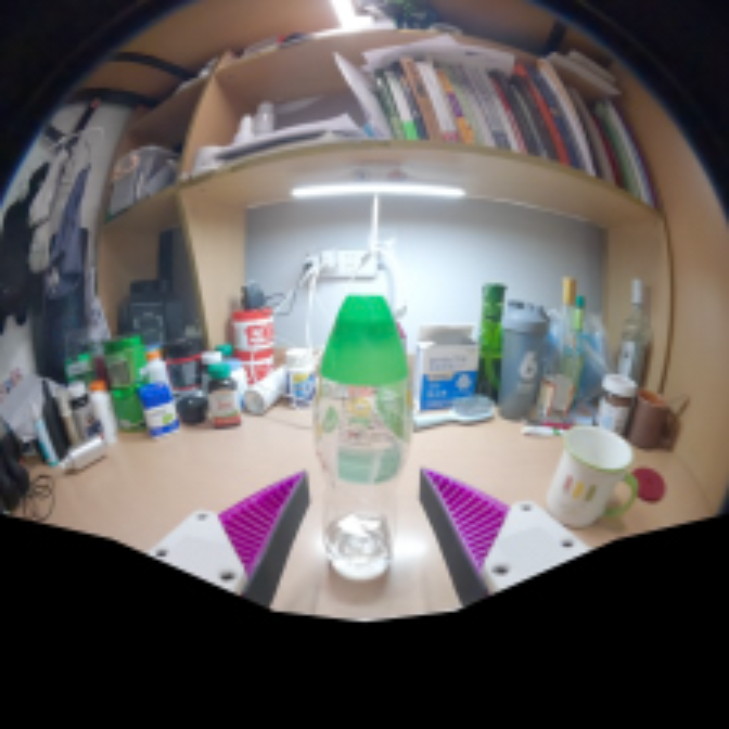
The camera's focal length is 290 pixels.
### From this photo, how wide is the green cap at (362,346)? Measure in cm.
About 3.9cm

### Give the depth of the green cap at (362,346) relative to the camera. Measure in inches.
About 6.1in

